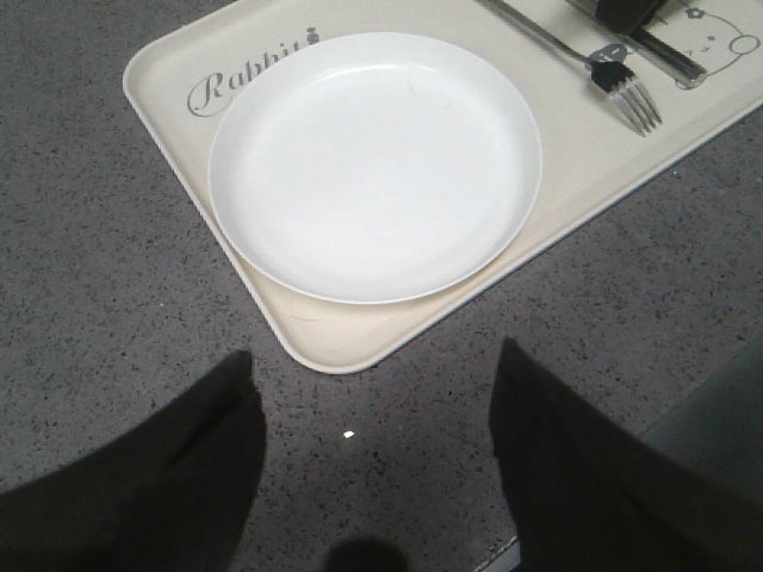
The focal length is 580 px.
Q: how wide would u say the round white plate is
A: The round white plate: about 18.0 cm.
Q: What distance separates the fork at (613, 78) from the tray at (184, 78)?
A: Just about 26.7 cm.
